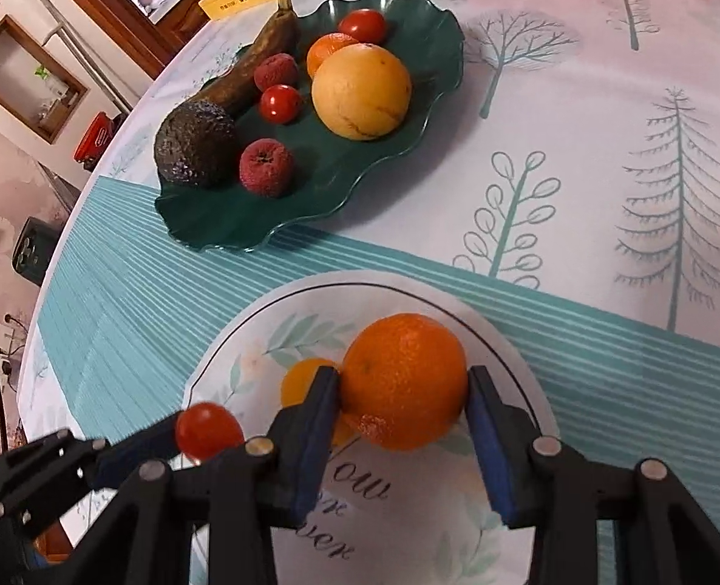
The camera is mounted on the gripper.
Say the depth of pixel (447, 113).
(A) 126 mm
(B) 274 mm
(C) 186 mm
(C)
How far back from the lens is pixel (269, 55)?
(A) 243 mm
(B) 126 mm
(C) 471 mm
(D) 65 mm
(A)
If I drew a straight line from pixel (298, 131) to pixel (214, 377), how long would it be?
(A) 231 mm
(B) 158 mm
(B)
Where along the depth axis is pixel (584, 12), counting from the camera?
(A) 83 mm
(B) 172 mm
(B)
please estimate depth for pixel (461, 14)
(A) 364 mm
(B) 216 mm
(B)
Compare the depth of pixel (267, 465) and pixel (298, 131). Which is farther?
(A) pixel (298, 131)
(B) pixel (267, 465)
(A)
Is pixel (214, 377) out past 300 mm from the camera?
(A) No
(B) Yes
(A)
